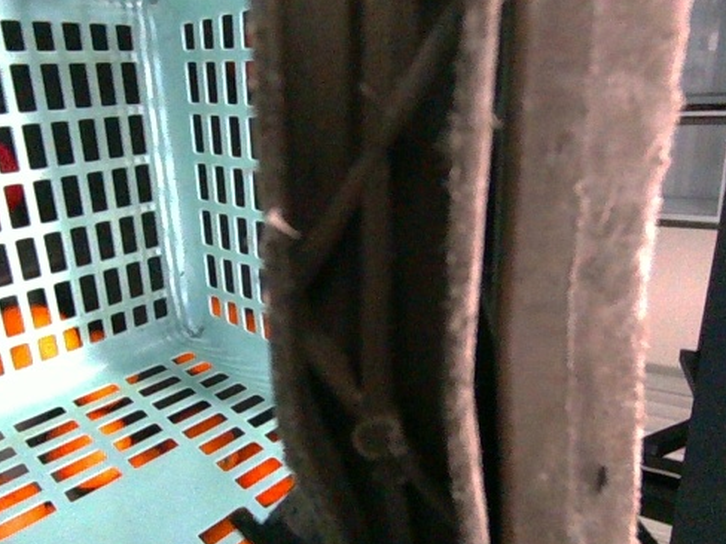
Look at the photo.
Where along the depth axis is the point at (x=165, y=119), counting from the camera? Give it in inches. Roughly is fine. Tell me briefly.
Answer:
From the viewpoint of this photo, the point at (x=165, y=119) is 13 in away.
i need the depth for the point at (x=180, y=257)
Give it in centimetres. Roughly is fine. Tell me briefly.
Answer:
Looking through the camera, the point at (x=180, y=257) is about 36 cm away.
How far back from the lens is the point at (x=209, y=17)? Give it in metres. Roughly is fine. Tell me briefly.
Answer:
The distance between the lens and the point at (x=209, y=17) is 0.30 m.
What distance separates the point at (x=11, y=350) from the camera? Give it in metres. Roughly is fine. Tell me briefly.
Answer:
The point at (x=11, y=350) sits 0.31 m from the camera.
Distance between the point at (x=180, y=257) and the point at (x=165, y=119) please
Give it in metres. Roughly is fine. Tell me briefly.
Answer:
The point at (x=165, y=119) lies at a distance from the point at (x=180, y=257) of about 0.08 m.
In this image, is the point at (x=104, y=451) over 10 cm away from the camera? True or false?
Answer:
true
